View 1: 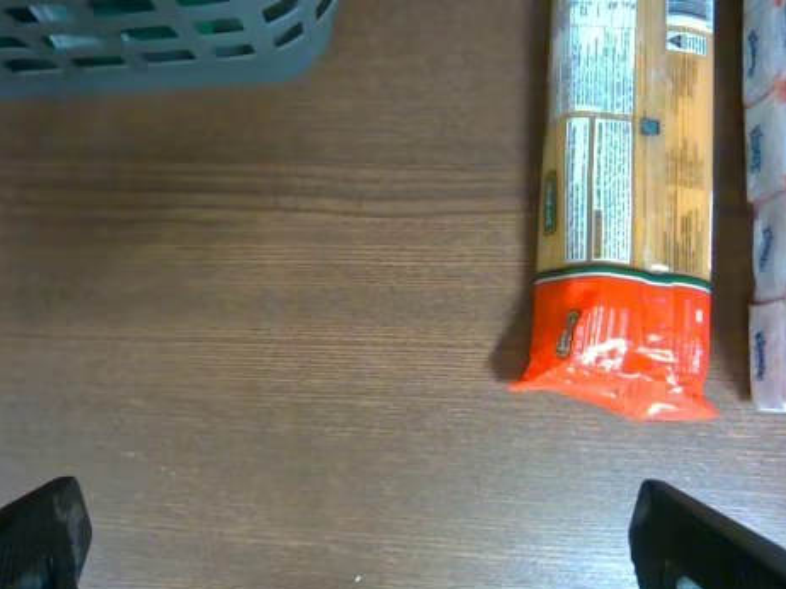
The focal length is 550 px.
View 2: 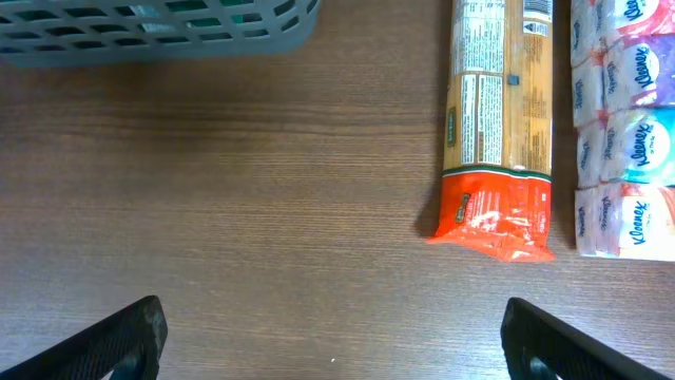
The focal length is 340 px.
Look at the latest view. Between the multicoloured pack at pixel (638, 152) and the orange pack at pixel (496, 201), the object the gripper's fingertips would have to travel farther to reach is the multicoloured pack.
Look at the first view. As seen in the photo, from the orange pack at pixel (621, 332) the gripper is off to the left.
